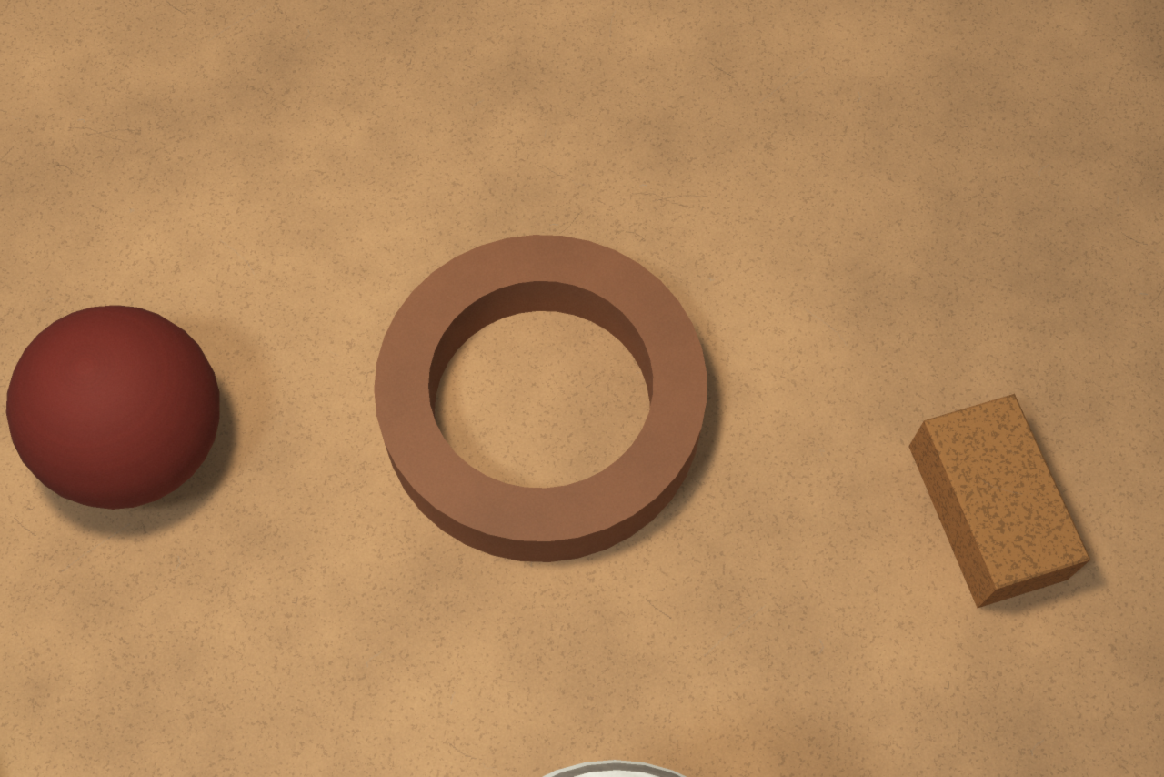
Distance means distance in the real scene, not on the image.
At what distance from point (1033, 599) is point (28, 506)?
342 mm

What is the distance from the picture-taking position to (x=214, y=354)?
0.527 meters

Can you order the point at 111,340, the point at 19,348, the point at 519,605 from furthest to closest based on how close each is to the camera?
the point at 19,348, the point at 519,605, the point at 111,340

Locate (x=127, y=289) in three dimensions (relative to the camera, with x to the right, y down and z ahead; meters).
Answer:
(-0.166, -0.036, 0.536)

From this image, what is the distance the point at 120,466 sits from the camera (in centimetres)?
45.6

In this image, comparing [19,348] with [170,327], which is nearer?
[170,327]

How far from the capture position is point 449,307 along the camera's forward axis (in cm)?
50.7

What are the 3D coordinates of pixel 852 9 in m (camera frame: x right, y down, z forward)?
(0.108, -0.151, 0.586)

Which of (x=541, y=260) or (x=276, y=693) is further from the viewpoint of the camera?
(x=541, y=260)

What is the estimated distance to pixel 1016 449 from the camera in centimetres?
48.6

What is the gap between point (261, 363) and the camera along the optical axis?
52.5 centimetres

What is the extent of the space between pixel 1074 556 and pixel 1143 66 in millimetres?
217

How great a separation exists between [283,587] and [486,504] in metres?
0.076

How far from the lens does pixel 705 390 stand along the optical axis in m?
0.496

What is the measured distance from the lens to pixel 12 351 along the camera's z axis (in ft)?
1.728

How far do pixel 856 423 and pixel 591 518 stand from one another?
105mm

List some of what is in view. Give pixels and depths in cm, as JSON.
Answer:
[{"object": "box", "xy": [998, 500], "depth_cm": 47.9}]

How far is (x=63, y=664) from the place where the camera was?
1.585ft
